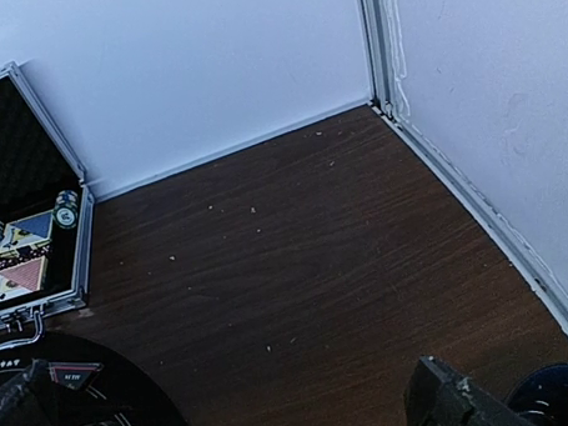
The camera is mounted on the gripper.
fingertips → the silver case @ x=70, y=300:
41.8 centimeters
